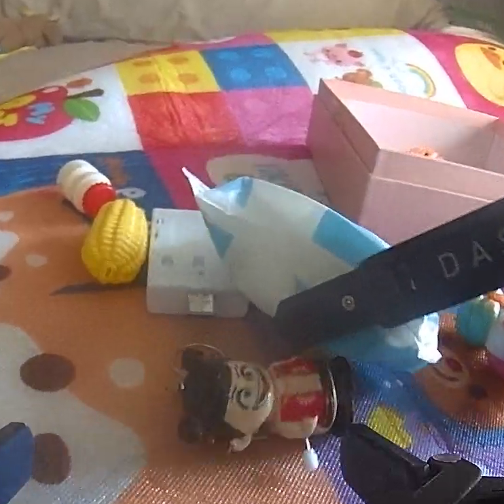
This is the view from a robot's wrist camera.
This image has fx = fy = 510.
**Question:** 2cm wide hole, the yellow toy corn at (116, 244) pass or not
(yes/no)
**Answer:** no

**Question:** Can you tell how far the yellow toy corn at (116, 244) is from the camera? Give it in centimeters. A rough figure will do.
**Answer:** Maybe 24cm.

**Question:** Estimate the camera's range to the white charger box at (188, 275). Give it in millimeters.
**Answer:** I'd say 239mm.

